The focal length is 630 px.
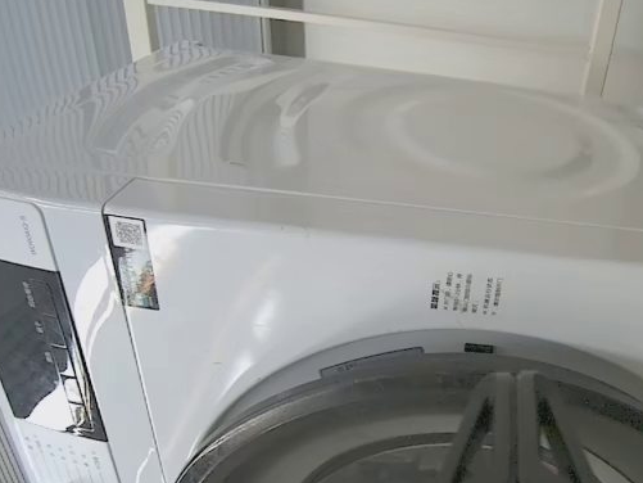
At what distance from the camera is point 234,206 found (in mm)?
446

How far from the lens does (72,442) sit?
0.559 m

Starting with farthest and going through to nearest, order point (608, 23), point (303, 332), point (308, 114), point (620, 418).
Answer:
point (608, 23) > point (308, 114) > point (303, 332) > point (620, 418)

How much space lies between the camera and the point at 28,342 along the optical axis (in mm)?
519

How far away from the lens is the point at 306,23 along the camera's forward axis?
3.927 feet

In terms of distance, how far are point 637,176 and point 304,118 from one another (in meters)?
0.299

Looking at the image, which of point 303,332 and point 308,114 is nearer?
point 303,332

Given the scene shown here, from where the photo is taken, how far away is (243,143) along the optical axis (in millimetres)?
538

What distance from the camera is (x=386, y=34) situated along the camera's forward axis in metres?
1.183

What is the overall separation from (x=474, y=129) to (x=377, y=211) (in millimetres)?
199

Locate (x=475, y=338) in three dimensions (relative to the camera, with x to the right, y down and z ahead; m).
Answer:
(0.104, 0.067, 0.423)

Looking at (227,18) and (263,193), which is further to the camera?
(227,18)

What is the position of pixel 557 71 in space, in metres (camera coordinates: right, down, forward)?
(0.439, -0.327, 1.146)

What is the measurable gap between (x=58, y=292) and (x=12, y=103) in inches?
36.69

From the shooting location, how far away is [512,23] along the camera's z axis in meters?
1.133

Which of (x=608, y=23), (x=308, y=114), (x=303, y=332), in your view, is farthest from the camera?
(x=608, y=23)

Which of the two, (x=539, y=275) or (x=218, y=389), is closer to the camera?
(x=539, y=275)

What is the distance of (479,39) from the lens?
103.6cm

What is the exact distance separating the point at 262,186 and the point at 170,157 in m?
0.082

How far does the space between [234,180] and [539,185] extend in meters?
0.229

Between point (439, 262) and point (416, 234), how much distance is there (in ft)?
0.081

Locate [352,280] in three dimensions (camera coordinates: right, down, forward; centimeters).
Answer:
(2.0, 2.6, 42.3)

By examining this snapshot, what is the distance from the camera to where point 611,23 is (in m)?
1.047
